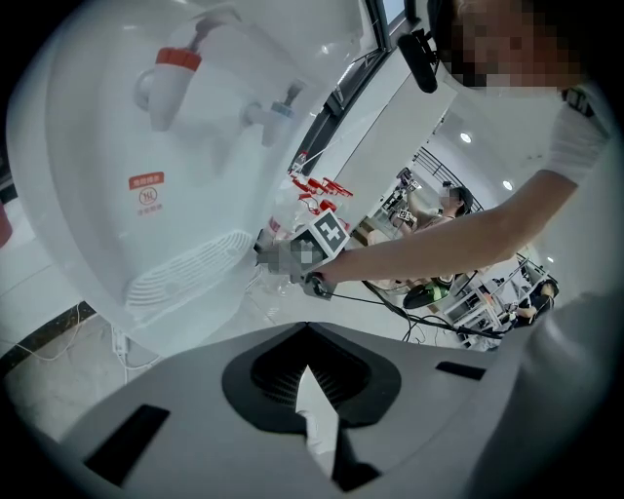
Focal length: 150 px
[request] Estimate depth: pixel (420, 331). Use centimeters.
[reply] About 119.4 cm.
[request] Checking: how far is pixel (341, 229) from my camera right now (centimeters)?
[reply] About 23.8 cm.
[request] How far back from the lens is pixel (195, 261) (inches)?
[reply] About 7.1 in.
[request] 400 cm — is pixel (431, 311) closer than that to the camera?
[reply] Yes.
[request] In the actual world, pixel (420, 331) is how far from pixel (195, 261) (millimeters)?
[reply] About 1844 mm.
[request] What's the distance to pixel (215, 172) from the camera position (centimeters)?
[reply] About 14.7 cm.
